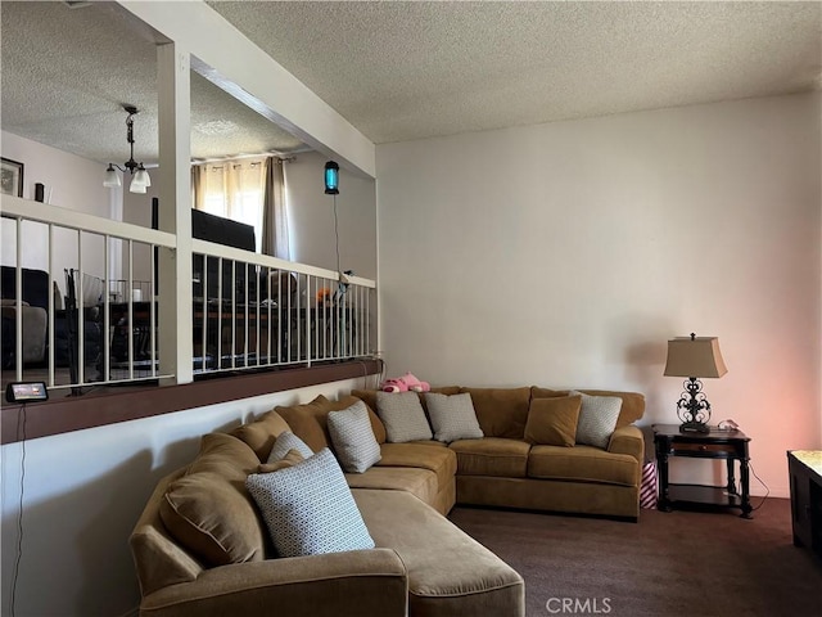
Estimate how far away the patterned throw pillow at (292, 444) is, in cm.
267.6
